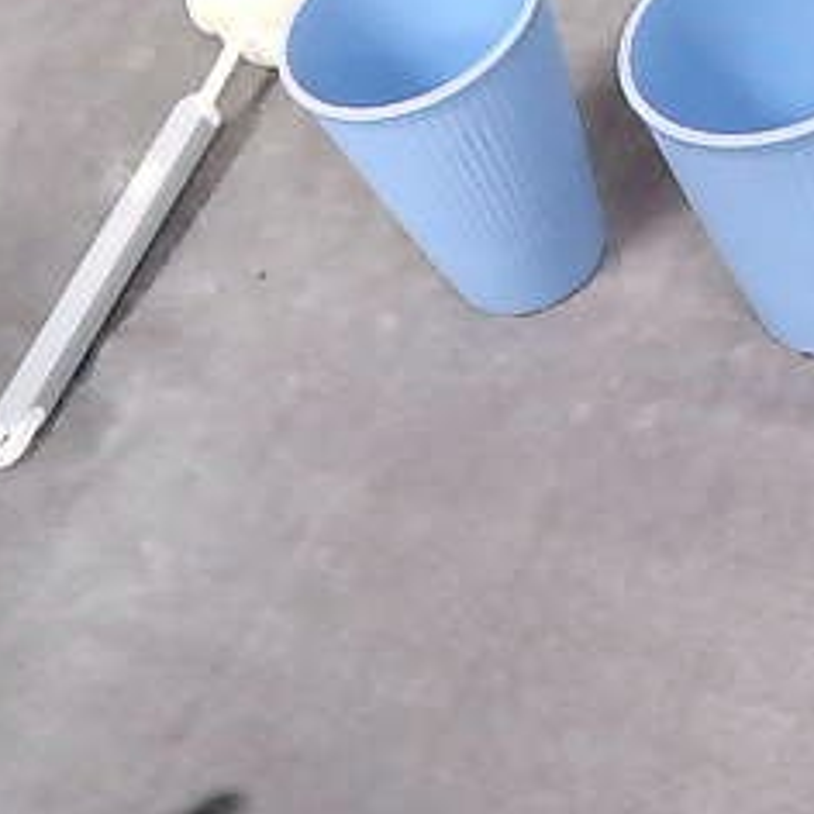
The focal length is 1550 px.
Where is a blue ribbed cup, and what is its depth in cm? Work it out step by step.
Position in the image: (512, 163)
Endpoints: (342, 149), (569, 90)
Size in the image = √((569 - 342)² + (149 - 90)²) = 235 px
Actual size ≈ 6.9 cm
Distance = focal length · actual size / size in the image = 1550 · 6.9 / 235 = 45.5 cm
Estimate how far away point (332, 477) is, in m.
0.51
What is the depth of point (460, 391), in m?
0.52
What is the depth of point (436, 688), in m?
0.46
